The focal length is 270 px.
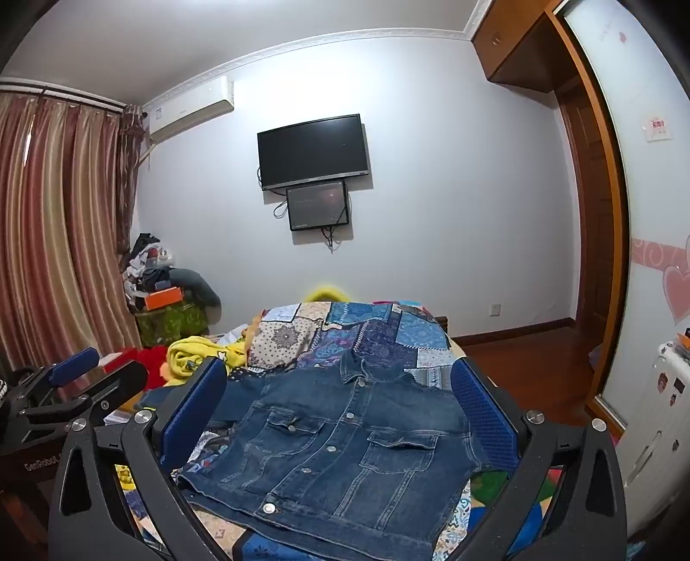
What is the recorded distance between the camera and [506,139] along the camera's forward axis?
1448 mm

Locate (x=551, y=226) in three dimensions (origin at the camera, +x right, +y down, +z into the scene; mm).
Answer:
(1693, -464, 1548)

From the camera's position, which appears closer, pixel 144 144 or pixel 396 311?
pixel 396 311

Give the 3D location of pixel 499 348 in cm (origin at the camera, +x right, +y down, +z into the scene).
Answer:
(120.8, 46.5, 166.9)

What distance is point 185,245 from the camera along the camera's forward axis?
191.1 cm

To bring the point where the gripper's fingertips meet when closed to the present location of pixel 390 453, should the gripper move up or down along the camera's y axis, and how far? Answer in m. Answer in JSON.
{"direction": "down", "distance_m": 0.262}

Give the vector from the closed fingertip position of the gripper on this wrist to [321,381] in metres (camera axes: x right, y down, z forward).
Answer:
(-0.038, 0.198, 0.496)

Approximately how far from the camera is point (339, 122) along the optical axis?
1.527m

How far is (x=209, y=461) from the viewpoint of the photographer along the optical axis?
0.426 metres

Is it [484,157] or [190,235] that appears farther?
[190,235]

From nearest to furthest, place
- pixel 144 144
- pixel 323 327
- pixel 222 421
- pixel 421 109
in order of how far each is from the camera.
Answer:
pixel 222 421 < pixel 323 327 < pixel 421 109 < pixel 144 144

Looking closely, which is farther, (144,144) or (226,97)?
(144,144)

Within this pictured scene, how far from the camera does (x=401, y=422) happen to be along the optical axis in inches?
19.04

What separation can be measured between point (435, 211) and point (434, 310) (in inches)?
27.40

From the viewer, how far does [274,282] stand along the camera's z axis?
74.81 inches

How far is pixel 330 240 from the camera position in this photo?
70.26 inches

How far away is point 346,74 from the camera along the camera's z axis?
148.0 cm

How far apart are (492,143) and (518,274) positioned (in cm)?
99.7

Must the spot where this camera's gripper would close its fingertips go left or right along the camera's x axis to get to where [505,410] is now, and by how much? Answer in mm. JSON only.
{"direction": "right", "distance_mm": 54}

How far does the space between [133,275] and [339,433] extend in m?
2.039

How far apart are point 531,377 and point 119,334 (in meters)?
2.807

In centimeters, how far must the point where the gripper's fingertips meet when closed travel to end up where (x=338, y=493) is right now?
28.7

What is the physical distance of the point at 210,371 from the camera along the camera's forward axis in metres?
0.090

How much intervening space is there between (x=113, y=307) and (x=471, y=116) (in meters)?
2.957

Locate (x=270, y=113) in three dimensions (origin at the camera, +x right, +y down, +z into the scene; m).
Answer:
(-0.481, -1.260, 1.606)

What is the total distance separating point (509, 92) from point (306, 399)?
243.3 cm

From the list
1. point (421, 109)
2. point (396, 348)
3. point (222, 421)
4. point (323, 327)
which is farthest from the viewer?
point (421, 109)
